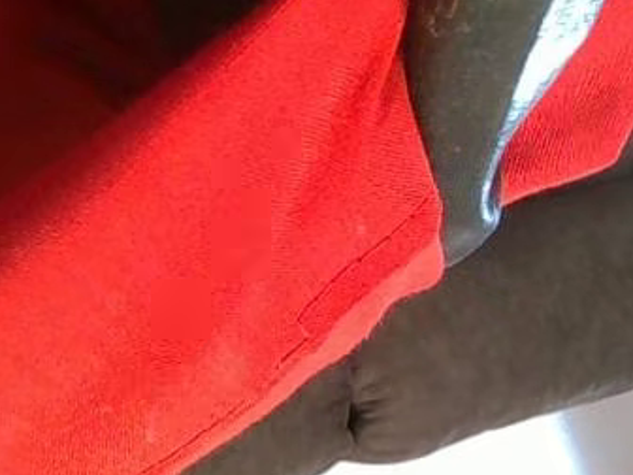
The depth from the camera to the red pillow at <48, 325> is 0.06 m.
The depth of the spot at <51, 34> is 0.08 m.
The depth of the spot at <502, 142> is 0.07 m.
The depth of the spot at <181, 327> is 0.06 m.
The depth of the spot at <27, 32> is 0.08 m.
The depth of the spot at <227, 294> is 0.06 m.
